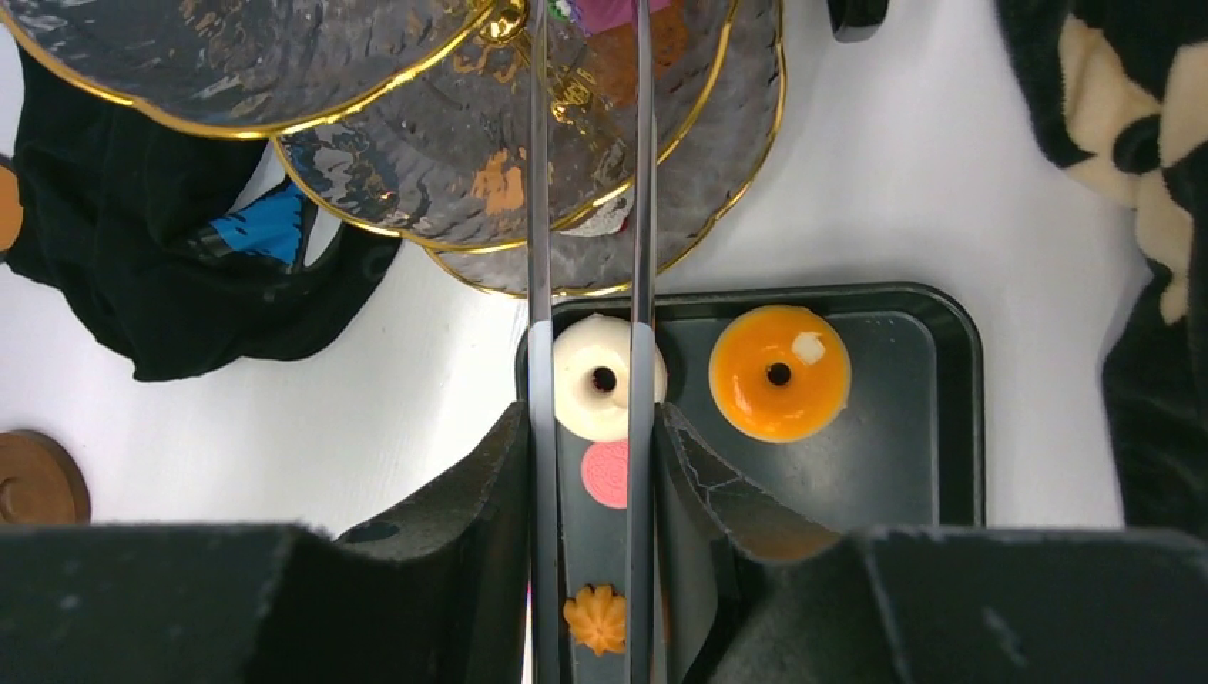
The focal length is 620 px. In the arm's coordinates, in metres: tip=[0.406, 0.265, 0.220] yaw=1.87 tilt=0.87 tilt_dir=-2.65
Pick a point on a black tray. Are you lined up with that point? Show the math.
Black tray: at (886, 470)
Going straight down, the gripper lands at: (674, 358)
Error right in the picture ≈ 0.116 m
Error up in the picture ≈ -0.060 m
Picture right, in the arm's axes = (cos(yaw), sin(yaw)) = (cos(1.87), sin(1.87)) = (-0.295, 0.956)
Picture up, in the arm's axes = (-sin(yaw), cos(yaw)) = (-0.956, -0.295)
Move = error right × picture right + error up × picture up = 0.116 × (-0.295, 0.956) + (-0.060) × (-0.956, -0.295) = (0.023, 0.129) m
New position = tip + move = (0.406, 0.265) + (0.023, 0.129) = (0.429, 0.394) m
Distance to move = √(0.023² + 0.129²) = 0.131 m
Lined up (within 0.02 m)? 0.131 ≥ 0.02, so no
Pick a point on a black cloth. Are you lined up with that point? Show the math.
Black cloth: at (127, 184)
Going straight down, the gripper lands at: (674, 358)
Error right in the picture ≈ -0.290 m
Error up in the picture ≈ 0.095 m
Picture right, in the arm's axes = (cos(yaw), sin(yaw)) = (cos(1.87), sin(1.87)) = (-0.295, 0.956)
Picture up, in the arm's axes = (-sin(yaw), cos(yaw)) = (-0.956, -0.295)
Move = error right × picture right + error up × picture up = -0.290 × (-0.295, 0.956) + 0.095 × (-0.956, -0.295) = (-0.005, -0.305) m
New position = tip + move = (0.406, 0.265) + (-0.005, -0.305) = (0.401, -0.040) m
Distance to move = √((-0.005)² + (-0.305)²) = 0.305 m
Lined up (within 0.02 m)? 0.305 ≥ 0.02, so no
